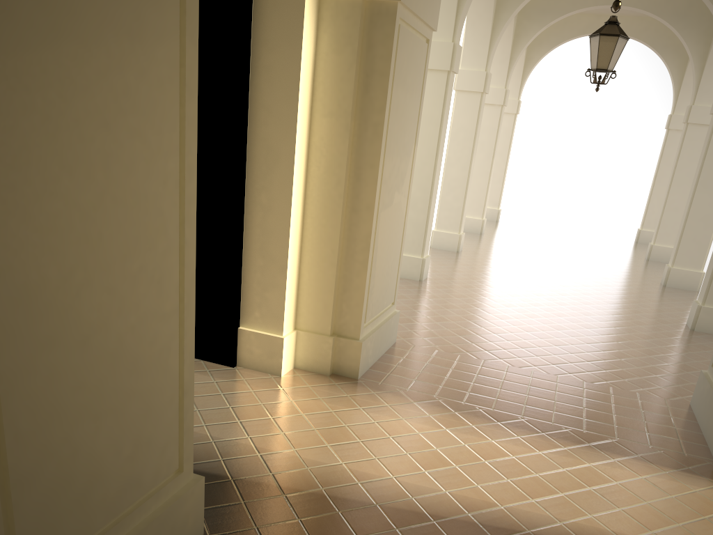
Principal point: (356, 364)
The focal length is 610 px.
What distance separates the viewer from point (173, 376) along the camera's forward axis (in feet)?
10.7

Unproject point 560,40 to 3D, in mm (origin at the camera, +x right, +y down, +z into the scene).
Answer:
(6476, -10300, 19390)

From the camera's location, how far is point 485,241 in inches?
668

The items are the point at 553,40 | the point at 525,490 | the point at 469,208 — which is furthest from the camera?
the point at 553,40

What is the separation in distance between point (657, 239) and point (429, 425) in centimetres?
1399

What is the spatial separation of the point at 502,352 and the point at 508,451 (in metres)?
2.77

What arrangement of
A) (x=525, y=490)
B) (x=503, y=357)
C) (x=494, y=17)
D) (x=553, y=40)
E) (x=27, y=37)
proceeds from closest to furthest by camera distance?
1. (x=27, y=37)
2. (x=525, y=490)
3. (x=503, y=357)
4. (x=494, y=17)
5. (x=553, y=40)

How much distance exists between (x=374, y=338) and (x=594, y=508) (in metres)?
3.07

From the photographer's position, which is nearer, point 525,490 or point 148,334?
point 148,334

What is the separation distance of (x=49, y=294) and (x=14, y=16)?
3.06 feet

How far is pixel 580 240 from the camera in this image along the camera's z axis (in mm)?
19277

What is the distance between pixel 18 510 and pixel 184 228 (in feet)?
4.92

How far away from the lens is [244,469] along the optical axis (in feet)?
15.2

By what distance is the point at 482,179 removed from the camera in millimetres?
17777

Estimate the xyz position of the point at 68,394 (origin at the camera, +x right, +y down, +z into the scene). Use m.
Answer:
(-1.20, 0.12, 2.54)

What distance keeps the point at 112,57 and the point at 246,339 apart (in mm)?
4135

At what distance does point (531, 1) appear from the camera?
52.6 ft

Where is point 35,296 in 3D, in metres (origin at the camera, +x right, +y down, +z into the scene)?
(-1.19, -0.25, 2.27)

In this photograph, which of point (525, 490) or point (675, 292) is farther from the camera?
point (675, 292)

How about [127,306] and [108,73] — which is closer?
[108,73]

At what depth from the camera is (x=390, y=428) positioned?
5.56 metres

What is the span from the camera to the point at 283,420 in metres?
5.47

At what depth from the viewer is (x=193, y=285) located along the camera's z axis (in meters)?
3.26
